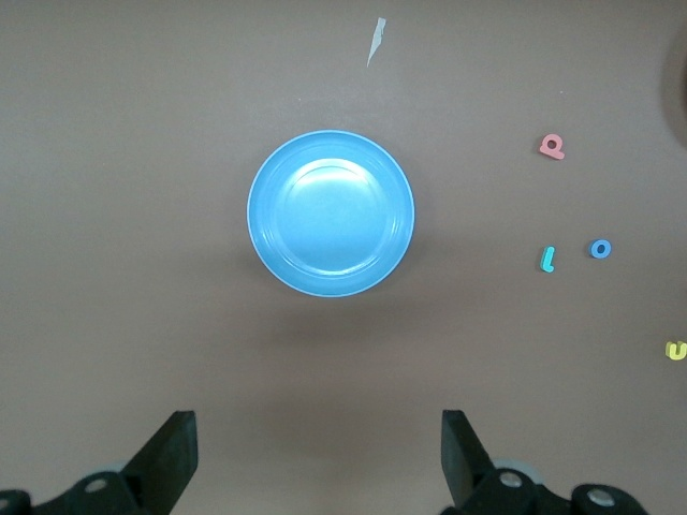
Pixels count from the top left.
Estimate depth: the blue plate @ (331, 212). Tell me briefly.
Seen from the camera, the blue plate @ (331, 212) lies at a depth of 20.1 inches.
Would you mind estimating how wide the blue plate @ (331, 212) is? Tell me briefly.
The blue plate @ (331, 212) is approximately 7.8 inches in width.
